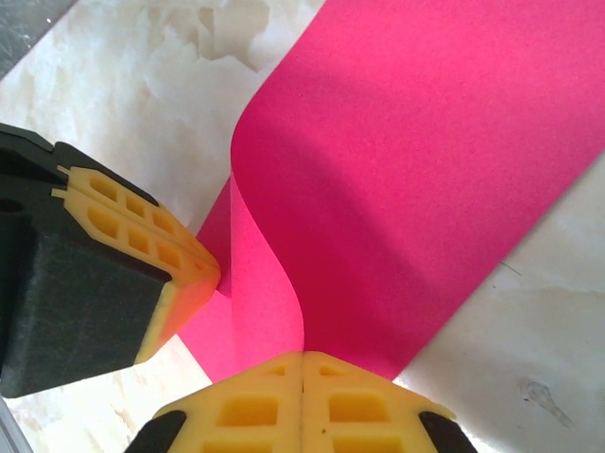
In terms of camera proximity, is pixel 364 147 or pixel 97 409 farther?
pixel 97 409

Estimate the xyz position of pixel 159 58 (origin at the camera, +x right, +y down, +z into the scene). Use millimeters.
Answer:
(-66, -79, 169)

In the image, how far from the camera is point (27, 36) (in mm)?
234

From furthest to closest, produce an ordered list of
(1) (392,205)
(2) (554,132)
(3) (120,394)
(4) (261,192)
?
(3) (120,394), (4) (261,192), (1) (392,205), (2) (554,132)

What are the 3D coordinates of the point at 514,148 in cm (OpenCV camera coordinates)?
(5.5, -2.1, 9.5)

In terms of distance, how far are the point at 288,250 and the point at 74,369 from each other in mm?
72

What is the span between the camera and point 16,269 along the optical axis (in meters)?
0.085

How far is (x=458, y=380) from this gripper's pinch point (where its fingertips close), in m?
0.044

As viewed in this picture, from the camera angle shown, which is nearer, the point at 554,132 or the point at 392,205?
the point at 554,132

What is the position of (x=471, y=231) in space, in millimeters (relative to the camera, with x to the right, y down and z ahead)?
(46, 0, 100)

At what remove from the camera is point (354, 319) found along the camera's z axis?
11.7cm

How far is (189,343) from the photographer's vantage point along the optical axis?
158 mm

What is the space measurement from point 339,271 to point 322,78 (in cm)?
6.4

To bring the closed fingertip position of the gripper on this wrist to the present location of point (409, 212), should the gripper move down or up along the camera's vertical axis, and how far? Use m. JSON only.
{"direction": "up", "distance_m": 0.040}

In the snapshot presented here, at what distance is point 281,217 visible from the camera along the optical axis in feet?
0.426

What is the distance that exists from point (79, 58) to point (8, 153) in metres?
0.136

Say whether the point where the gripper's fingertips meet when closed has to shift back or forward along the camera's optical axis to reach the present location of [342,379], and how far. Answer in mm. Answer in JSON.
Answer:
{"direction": "back", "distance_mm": 19}

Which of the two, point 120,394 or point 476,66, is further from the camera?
point 120,394

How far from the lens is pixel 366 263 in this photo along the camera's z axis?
4.52 inches

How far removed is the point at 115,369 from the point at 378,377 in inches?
3.18

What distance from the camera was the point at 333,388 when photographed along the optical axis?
71 millimetres

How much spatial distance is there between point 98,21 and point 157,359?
0.177m

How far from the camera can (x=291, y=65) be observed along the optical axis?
0.129 m

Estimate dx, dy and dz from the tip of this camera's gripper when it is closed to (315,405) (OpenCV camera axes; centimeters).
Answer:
(0.2, -0.5, -2.8)

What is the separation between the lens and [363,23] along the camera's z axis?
0.379 feet

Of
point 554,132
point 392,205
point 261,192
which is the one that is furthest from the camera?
point 261,192

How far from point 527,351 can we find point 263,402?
69mm
